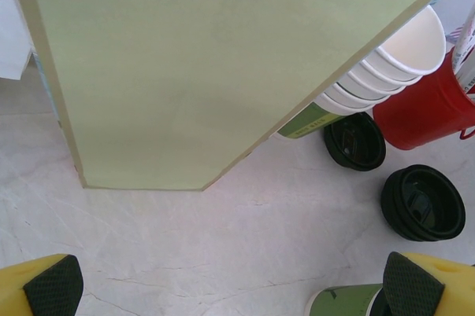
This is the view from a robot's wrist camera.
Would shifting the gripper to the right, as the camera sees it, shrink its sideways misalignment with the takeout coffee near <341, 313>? yes
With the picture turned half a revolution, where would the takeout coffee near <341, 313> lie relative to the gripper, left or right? left
